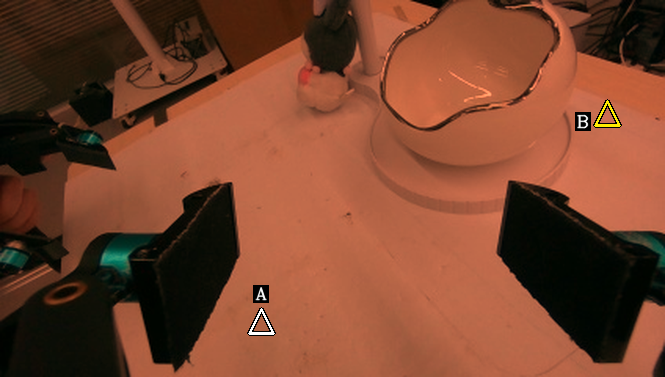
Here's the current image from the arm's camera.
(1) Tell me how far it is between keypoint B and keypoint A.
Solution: 0.33 m
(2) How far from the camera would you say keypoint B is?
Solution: 0.28 m
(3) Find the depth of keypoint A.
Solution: 0.24 m
